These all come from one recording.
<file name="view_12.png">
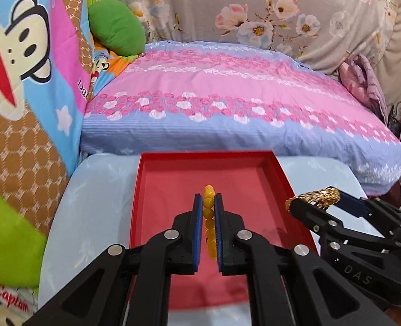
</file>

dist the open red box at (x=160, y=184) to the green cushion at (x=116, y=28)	66.9 cm
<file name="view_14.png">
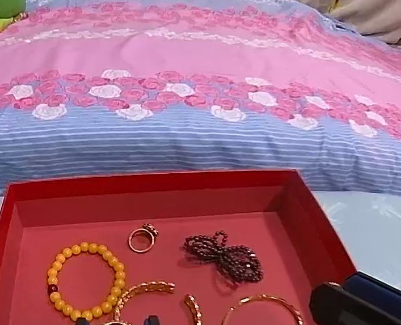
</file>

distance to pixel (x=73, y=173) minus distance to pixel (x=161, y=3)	-51.0 cm
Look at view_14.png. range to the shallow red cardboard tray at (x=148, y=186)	26.8 cm
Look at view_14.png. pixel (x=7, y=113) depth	34.1 cm
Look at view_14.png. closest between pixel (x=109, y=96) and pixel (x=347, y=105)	Pixel (x=109, y=96)
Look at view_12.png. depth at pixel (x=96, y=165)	33.3 cm
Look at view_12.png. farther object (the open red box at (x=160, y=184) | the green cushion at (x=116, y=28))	The green cushion
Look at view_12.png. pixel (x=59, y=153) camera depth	27.1 cm
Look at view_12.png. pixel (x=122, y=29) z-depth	56.2 cm
